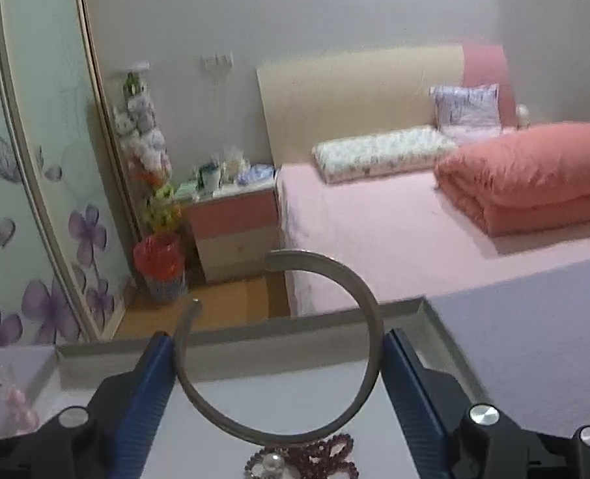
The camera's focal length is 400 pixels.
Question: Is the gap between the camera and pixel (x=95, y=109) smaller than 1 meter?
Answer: No.

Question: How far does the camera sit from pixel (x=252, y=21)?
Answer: Roughly 1.90 meters.

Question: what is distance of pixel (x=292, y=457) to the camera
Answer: Roughly 0.21 meters.

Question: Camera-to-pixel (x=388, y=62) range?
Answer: Roughly 1.96 meters.

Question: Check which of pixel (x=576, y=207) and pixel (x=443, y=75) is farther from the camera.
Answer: Pixel (x=443, y=75).

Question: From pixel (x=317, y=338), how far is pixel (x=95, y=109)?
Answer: Roughly 2.09 meters.

